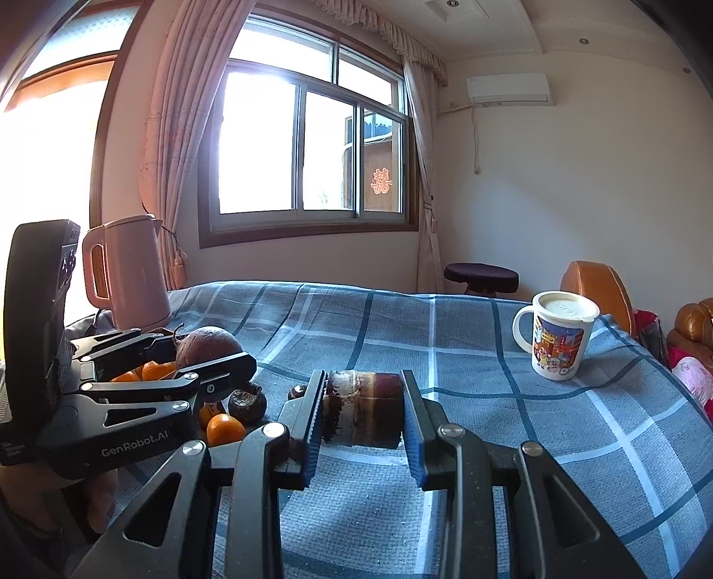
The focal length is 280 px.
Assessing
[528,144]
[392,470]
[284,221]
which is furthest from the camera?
[528,144]

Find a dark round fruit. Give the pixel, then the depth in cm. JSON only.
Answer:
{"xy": [247, 403], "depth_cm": 23.0}

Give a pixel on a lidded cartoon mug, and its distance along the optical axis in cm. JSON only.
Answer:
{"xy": [559, 339], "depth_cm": 26.2}

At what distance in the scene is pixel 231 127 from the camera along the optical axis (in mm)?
1089

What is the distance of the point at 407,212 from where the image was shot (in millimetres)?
2264

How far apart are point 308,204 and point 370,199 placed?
613 millimetres

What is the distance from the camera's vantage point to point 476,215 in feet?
7.306

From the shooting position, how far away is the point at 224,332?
0.161 meters

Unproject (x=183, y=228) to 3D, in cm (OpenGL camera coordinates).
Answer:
(-79.0, 35.0, -100.5)

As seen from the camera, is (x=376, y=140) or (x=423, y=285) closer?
(x=376, y=140)

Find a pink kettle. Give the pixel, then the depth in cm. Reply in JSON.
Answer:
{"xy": [129, 276], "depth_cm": 38.1}

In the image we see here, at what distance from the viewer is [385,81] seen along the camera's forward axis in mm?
1864

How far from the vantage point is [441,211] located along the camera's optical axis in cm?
245.2

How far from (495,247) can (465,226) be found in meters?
0.343

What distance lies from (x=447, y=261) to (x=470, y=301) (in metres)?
2.274

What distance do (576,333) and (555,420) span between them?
0.351 feet

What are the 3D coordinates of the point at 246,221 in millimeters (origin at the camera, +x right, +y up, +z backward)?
(-594, 446, -1296)

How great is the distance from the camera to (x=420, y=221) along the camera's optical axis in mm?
2334

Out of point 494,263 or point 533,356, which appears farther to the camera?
point 494,263

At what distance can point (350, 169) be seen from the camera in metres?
1.795
